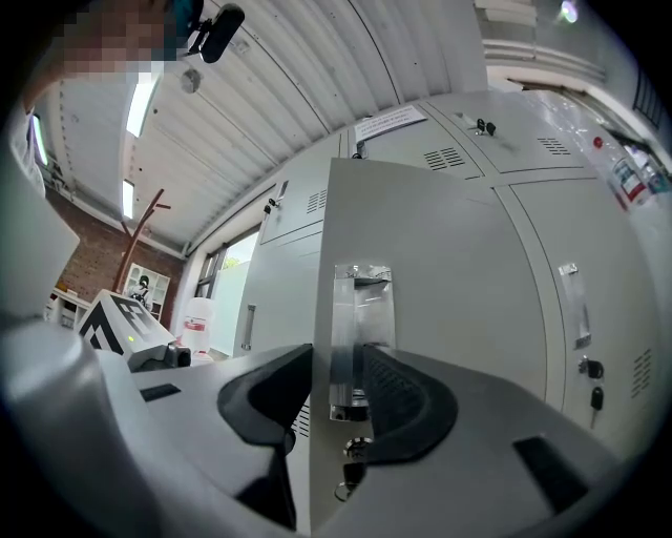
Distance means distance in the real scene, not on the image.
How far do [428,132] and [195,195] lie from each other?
2997 mm

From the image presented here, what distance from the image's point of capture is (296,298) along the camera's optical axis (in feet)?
0.947

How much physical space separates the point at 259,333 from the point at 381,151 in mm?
508

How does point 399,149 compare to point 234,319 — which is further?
point 234,319

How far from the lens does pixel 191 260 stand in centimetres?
279.0

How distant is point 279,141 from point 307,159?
1.358 meters

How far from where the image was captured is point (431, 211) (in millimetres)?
138

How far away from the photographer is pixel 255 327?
1.052 feet

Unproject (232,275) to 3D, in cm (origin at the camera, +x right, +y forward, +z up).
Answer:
(-160.1, 216.9, -12.8)

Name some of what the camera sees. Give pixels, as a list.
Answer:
- door [453,272]
- clear handle [356,335]

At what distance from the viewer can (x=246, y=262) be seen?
2.082 m

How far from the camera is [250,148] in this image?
1.389 meters

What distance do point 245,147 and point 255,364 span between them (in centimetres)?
213.2

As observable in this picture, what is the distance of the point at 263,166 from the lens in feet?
5.337

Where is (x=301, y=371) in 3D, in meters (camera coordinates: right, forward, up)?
(-0.022, 0.086, -0.064)

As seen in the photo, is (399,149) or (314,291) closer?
(314,291)

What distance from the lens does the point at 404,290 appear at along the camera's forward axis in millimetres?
118

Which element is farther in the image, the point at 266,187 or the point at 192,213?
the point at 192,213
